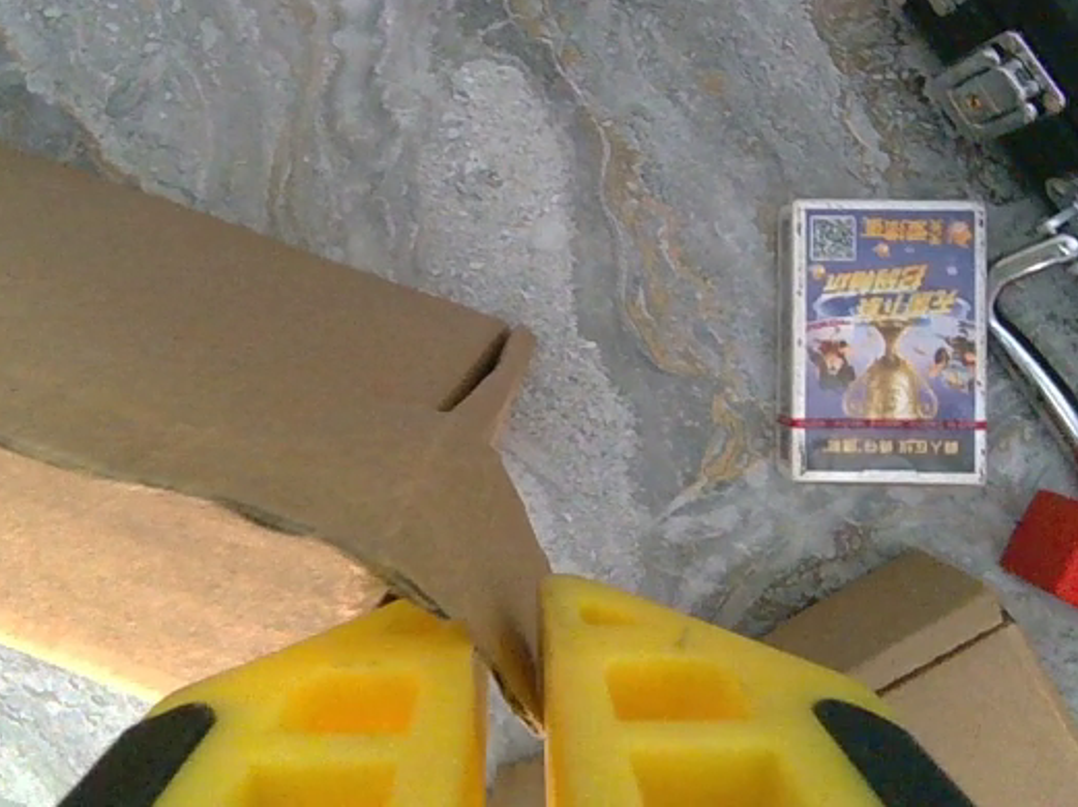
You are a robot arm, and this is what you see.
Q: Looking at the box near [882, 278], how wide is it?
A: About 6.1 cm.
Q: how long is the box near [882, 278] actually, not in the image
A: About 8.7 cm.
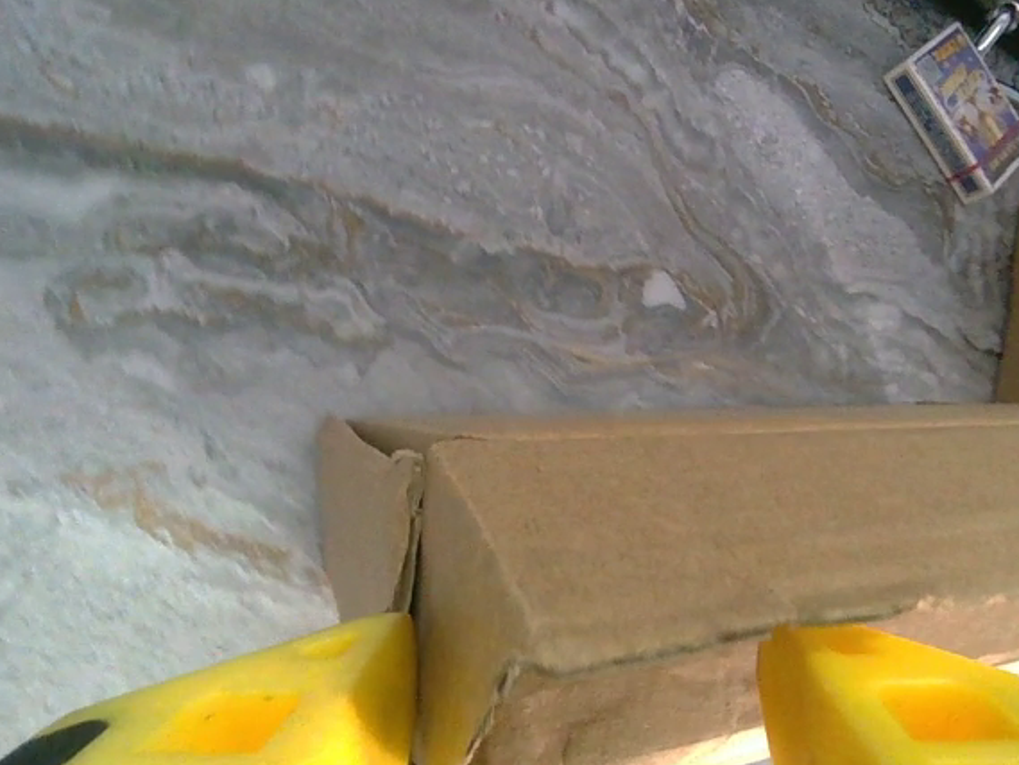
Q: Looking at the small printed card near [946, 88], how wide is it?
A: About 8.8 cm.
